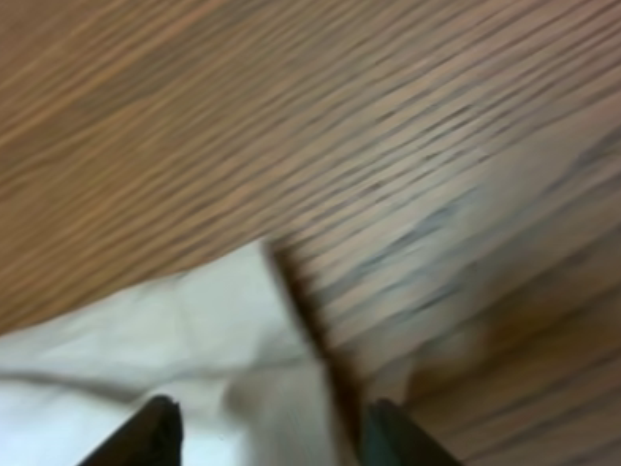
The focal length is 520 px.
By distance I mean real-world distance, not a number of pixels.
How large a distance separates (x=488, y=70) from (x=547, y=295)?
0.198 feet

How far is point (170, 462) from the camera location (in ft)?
0.286

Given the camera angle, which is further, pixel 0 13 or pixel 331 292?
pixel 0 13

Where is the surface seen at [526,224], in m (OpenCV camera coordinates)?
(0.054, -0.002, 0.135)

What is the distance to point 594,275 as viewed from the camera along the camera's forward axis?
129mm

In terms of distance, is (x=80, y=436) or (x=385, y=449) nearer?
(x=385, y=449)

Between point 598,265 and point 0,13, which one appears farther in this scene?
point 0,13

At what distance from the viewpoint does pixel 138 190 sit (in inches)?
6.69

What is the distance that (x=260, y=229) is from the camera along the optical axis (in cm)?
15.6

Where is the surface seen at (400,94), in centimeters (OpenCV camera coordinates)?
(2.5, -3.9, 14.6)

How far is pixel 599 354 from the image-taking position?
0.419 feet

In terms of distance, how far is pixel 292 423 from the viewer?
0.486 ft

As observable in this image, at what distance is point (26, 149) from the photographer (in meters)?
0.186

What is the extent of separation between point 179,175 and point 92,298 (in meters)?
0.054

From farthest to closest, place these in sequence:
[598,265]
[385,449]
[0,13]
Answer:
1. [0,13]
2. [598,265]
3. [385,449]

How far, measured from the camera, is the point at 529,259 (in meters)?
0.134

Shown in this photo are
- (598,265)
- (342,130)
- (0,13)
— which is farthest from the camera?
(0,13)

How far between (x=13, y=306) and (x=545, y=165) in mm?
182

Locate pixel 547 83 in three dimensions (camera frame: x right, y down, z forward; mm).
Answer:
(60, -38, 136)

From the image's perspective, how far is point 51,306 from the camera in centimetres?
17.7

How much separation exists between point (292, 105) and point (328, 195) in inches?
1.19

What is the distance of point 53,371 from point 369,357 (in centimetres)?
11.4

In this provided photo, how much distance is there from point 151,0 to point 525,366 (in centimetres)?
16.2
